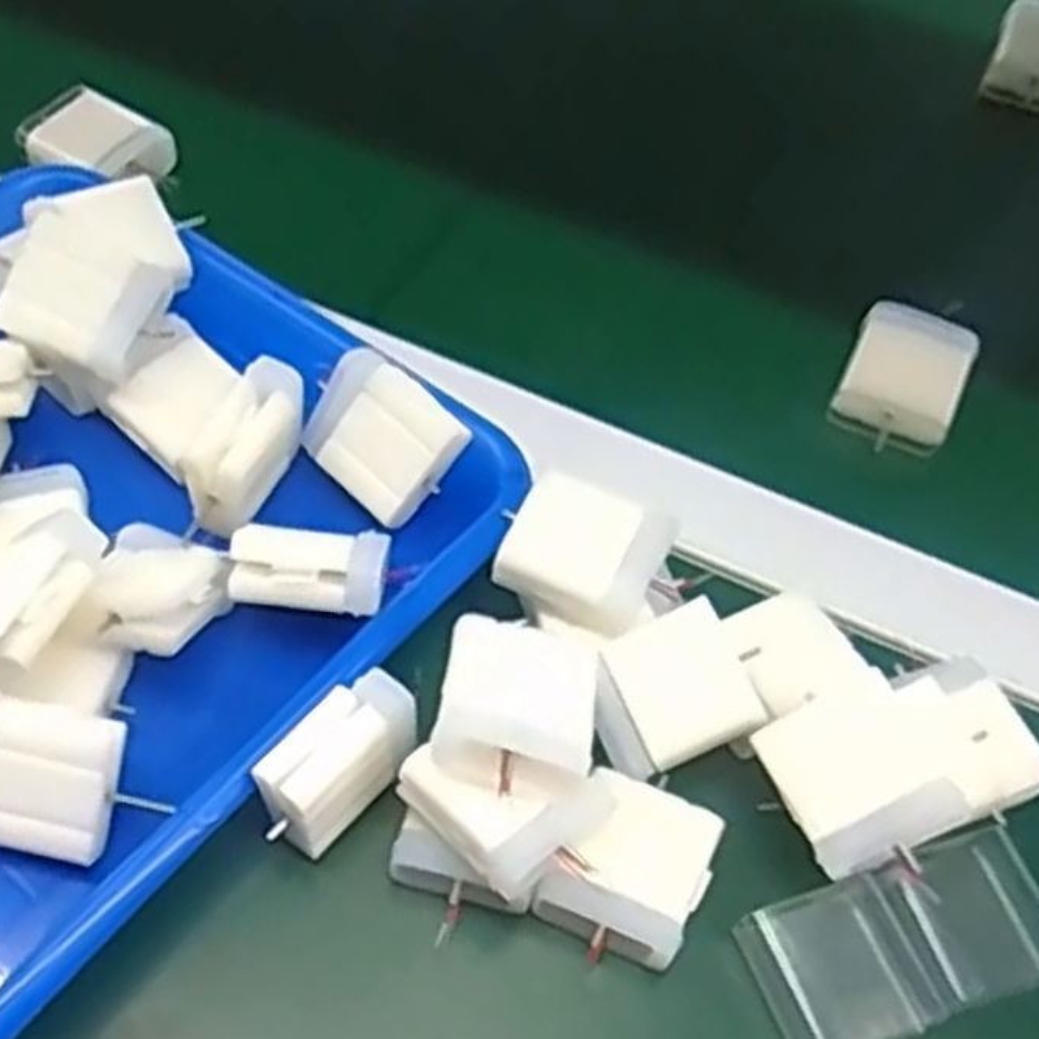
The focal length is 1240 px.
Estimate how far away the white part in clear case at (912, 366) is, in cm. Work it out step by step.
Edge pixels: (931, 313), (879, 444)
True size ≈ 5.3 cm
Size in the image = √((931 − 879)² + (444 − 313)²) = 141 px
Distance from the camera = focal length × true size / size in the image = 1240 × 5.3 / 141 = 46.6 cm
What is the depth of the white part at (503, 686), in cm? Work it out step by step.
Edge pixels: (442, 686), (594, 708)
True size ≈ 4.4 cm
Size in the image = √((594 − 442)² + (708 − 686)²) = 154 px
Distance from the camera = focal length × true size / size in the image = 1240 × 4.4 / 154 = 35.4 cm
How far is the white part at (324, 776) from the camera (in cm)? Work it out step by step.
Edge pixels: (411, 694), (266, 839)
True size ≈ 5.9 cm
Size in the image = √((411 − 266)² + (839 − 694)²) = 205 px
Distance from the camera = focal length × true size / size in the image = 1240 × 5.9 / 205 = 35.7 cm
